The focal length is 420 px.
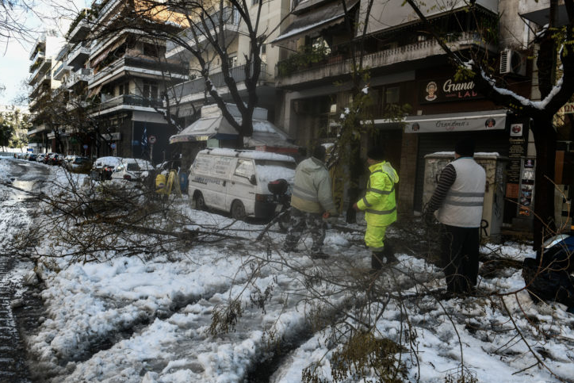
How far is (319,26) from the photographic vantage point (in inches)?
624

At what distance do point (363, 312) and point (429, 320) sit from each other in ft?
3.27

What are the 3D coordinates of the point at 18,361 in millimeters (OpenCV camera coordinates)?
(-2177, 1376, 3369)

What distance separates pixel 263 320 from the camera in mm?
4145

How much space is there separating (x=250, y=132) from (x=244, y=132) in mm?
207

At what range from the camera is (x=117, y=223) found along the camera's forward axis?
20.4 feet

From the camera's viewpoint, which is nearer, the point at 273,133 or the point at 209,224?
the point at 209,224

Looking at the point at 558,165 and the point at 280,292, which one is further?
the point at 558,165

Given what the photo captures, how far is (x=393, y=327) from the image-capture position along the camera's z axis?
386 cm

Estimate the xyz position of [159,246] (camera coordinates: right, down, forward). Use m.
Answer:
(-1.97, 0.85, 6.46)

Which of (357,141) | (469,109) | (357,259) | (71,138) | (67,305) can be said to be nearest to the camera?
(67,305)

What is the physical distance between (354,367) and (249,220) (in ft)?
23.7

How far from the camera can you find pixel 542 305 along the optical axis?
4.35 m

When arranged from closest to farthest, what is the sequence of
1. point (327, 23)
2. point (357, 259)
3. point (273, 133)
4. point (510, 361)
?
point (510, 361), point (357, 259), point (327, 23), point (273, 133)

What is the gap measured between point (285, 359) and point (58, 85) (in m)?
82.7

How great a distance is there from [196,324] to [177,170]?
14046mm

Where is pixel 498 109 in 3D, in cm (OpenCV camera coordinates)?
(599, -232, 1197)

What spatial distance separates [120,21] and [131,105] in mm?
27568

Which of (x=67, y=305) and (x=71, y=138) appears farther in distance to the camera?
(x=71, y=138)

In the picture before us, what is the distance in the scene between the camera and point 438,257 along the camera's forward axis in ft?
17.3

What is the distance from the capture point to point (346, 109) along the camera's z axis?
10135 millimetres

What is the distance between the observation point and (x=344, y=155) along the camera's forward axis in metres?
10.2

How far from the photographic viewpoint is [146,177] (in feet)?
36.6
